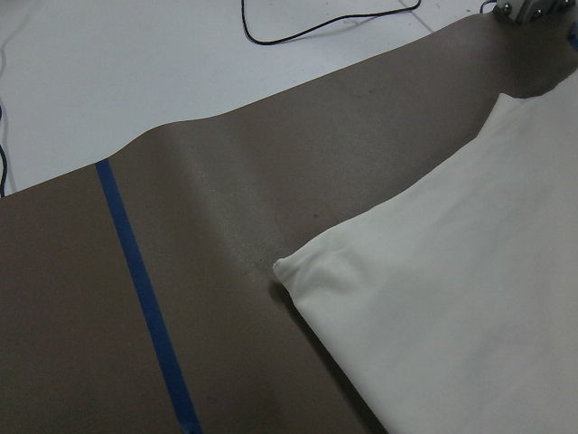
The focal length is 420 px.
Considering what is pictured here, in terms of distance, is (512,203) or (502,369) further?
(512,203)

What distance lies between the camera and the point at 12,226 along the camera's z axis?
0.290 m

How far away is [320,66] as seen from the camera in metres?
0.509

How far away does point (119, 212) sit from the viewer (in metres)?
0.293

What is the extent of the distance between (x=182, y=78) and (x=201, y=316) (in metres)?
0.347

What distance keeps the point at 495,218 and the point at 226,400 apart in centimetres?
20.6

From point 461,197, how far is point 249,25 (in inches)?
15.46

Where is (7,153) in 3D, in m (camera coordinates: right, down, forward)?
(-0.307, -0.072, 0.456)

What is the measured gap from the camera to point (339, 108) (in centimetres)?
33.5

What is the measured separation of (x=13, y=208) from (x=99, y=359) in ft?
0.441

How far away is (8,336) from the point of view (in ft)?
0.828

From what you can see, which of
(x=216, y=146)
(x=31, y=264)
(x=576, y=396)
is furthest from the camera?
(x=216, y=146)

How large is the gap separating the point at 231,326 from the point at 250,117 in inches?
6.56

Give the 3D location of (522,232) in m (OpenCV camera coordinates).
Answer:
(0.153, 0.009, 0.276)

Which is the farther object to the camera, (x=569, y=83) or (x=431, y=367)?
(x=569, y=83)

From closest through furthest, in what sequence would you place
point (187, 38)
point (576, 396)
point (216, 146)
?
point (576, 396) → point (216, 146) → point (187, 38)

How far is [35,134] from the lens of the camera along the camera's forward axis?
468mm

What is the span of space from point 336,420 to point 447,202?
0.158 metres

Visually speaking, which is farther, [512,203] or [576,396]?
[512,203]

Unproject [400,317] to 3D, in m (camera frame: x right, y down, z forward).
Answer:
(0.066, 0.059, 0.251)

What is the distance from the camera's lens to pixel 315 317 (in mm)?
252

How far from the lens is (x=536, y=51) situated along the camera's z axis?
35.9 cm

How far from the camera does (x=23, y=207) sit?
0.297m
